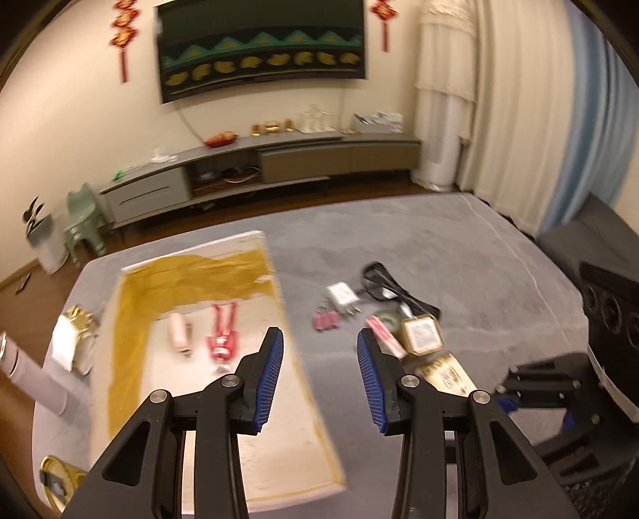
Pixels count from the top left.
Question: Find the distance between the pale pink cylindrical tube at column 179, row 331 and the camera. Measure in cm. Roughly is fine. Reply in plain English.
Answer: Depth: 30 cm.

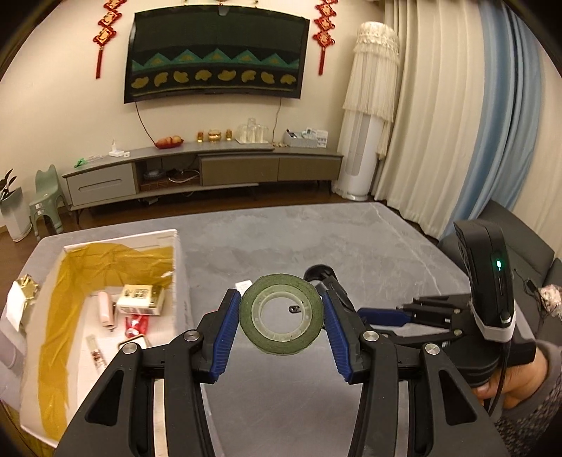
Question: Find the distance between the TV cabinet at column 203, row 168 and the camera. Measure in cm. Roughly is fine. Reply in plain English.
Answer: Depth: 137 cm.

